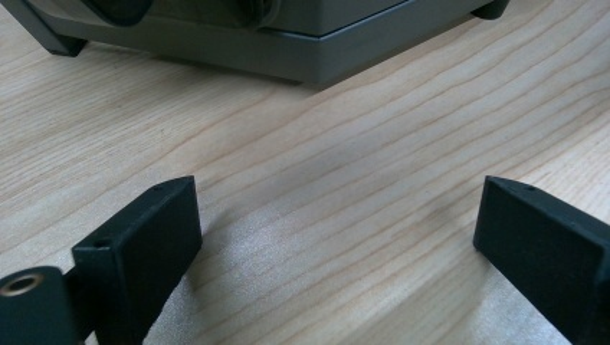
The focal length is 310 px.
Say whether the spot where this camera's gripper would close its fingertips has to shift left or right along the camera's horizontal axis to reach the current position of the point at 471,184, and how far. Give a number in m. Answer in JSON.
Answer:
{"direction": "right", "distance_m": 0.041}

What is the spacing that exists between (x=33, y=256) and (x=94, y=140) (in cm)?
3.9

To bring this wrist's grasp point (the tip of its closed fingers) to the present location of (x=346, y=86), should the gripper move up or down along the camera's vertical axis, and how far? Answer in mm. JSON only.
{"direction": "up", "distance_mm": 38}

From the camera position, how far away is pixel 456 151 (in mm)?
102

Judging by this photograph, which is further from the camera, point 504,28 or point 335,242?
point 504,28

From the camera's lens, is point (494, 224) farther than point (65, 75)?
No

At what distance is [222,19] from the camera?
86mm

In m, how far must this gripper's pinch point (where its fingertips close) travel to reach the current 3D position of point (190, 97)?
0.062

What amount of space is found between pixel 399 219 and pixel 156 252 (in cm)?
6.4

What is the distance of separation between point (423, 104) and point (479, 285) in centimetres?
6.2

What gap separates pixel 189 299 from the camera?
0.263 ft

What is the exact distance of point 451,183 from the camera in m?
0.097

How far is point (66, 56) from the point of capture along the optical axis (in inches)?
4.81

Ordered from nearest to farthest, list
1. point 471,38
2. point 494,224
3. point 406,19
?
point 494,224, point 406,19, point 471,38

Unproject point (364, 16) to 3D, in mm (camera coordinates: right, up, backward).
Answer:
(18, 46, -91)

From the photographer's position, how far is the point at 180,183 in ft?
0.242

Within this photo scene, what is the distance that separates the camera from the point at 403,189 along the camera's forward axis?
0.096 meters

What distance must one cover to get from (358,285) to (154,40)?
0.335 ft

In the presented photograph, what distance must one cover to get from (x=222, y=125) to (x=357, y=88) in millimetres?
51

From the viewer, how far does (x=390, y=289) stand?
0.081 metres

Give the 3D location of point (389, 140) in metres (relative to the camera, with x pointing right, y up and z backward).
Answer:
(0.029, 0.011, -0.104)

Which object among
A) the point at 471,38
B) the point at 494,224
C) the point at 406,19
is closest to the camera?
the point at 494,224

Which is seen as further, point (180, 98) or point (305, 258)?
point (180, 98)

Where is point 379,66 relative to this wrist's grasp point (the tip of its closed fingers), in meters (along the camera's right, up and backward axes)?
(0.019, 0.047, -0.008)

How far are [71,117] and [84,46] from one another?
3.6 cm

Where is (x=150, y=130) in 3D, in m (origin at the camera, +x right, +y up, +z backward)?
(-0.052, 0.014, -0.106)

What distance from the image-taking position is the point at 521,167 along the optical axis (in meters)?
0.100
